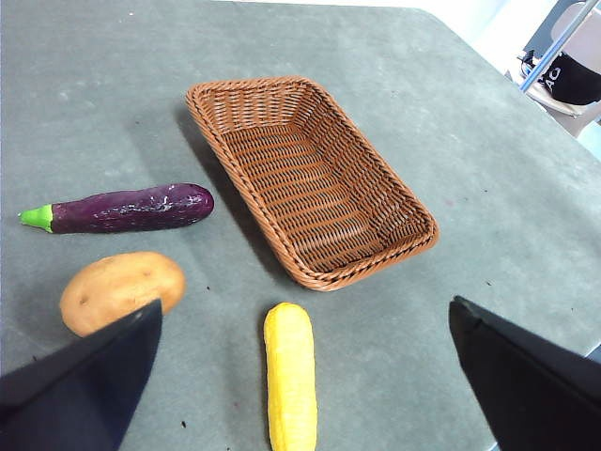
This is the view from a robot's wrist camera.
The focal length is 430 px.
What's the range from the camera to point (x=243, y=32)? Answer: Its depth is about 72.6cm.
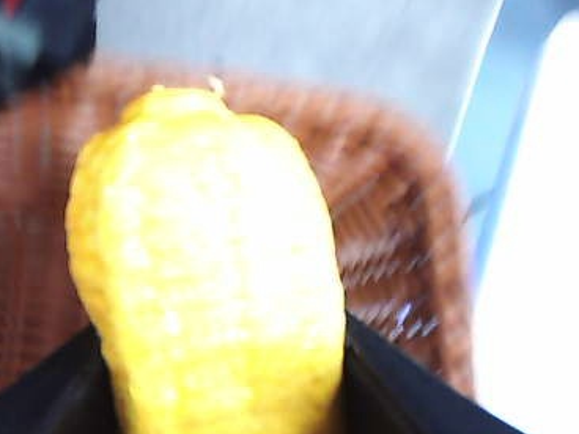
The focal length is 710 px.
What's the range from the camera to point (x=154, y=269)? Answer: Its depth is about 9.5cm.
